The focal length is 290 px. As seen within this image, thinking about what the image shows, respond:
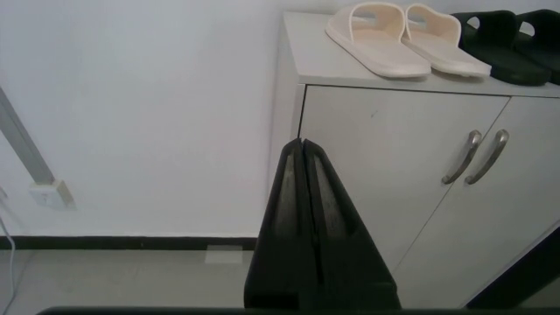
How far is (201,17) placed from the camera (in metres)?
0.43

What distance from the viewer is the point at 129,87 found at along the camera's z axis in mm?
485

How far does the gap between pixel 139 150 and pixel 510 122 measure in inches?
22.96

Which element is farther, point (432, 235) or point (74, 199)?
point (74, 199)

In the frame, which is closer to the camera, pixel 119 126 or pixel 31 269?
pixel 119 126

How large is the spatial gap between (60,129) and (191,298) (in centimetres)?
46.7

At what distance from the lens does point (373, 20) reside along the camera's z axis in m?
0.31

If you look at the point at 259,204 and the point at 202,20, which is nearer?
the point at 202,20

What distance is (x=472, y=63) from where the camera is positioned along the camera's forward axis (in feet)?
0.83

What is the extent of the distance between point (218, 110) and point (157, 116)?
111mm

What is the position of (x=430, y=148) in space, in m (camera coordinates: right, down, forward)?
(0.163, -0.011, 0.309)

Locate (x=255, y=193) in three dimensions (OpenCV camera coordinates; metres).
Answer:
(-0.055, 0.081, 0.661)

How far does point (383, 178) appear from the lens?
13.12 inches

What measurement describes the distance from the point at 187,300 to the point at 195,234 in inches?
6.18

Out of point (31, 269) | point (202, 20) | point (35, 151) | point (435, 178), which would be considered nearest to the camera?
point (435, 178)

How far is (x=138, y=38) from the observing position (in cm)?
44.0

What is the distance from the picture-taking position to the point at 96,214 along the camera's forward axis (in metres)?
0.67

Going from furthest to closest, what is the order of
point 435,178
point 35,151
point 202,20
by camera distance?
point 35,151
point 202,20
point 435,178

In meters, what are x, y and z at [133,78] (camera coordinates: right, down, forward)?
(-0.242, -0.133, 0.476)

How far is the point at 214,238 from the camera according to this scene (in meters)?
0.75

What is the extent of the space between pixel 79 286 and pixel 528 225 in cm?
91.4

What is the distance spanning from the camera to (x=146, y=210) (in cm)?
67.3

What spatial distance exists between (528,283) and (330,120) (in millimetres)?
655
